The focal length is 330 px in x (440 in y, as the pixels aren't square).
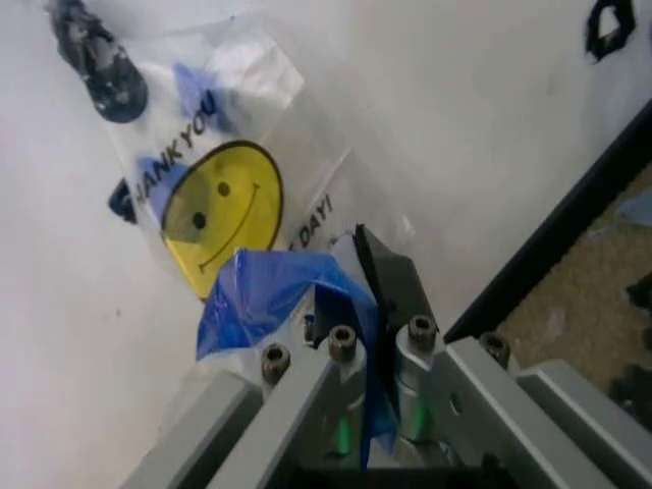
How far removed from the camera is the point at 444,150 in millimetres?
421

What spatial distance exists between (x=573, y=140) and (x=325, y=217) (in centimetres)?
32.7

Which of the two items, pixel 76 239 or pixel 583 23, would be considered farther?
pixel 76 239

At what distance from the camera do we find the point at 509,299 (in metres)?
0.480

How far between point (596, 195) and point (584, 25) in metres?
0.162

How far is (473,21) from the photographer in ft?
1.238

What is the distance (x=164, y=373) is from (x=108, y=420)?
13.0 cm

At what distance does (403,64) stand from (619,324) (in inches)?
12.98

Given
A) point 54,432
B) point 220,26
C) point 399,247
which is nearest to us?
point 220,26

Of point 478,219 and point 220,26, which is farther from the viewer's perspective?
point 478,219

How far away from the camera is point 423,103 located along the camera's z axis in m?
0.404

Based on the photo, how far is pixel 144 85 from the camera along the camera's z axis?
0.378 meters

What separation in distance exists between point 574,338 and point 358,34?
37.9 centimetres

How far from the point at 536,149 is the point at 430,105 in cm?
14.9

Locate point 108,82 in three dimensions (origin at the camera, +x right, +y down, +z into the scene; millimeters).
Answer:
(-243, -140, 369)

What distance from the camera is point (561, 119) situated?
411 millimetres

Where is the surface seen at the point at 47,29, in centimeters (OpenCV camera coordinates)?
(-31.8, -18.8, 37.5)

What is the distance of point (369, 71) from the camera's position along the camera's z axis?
393 mm

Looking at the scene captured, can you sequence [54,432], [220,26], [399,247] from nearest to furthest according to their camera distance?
[220,26], [399,247], [54,432]

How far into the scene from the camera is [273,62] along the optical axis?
0.376 m

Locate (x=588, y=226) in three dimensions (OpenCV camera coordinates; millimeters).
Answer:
(362, -21, 446)

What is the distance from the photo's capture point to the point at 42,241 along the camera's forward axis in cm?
45.2

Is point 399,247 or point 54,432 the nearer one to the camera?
point 399,247
